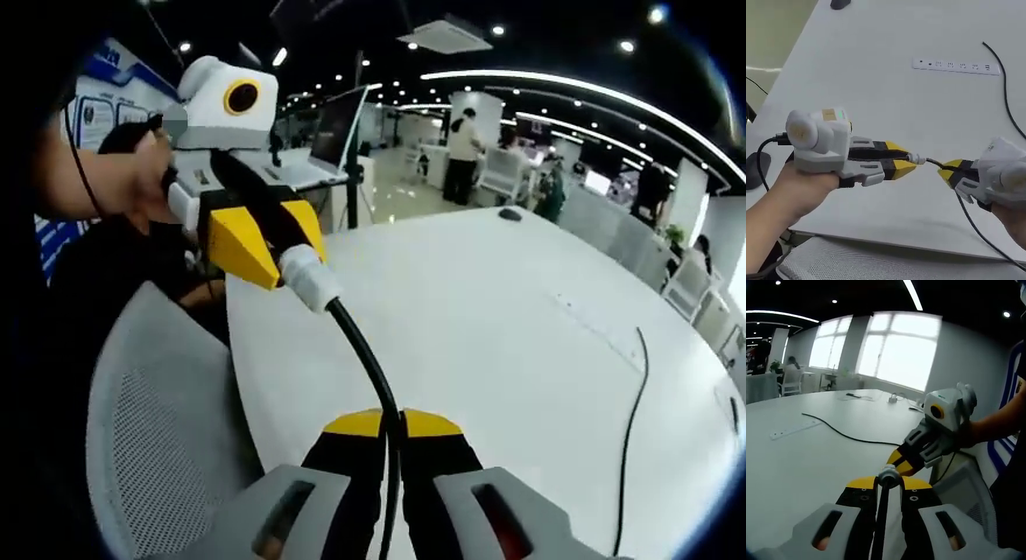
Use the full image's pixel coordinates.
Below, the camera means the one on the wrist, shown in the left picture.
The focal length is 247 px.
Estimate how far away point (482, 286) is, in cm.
46.7
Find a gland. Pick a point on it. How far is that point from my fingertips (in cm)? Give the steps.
Where the fingertips would meet: pixel (390, 402), depth ≈ 12.5 cm
Gland: pixel (304, 278), depth ≈ 10.3 cm
Ahead = object depth − fingertip depth = 10.3 − 12.5 = -2.2 cm
Right of the fingertips ≈ -3.8 cm
Down from the fingertips ≈ -6.7 cm
Distance = √(ahead² + right² + down²) = √((-2.2)² + (-3.8)² + (-6.7)²) = 8.0 cm
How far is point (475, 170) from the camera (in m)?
3.102
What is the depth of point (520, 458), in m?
0.200
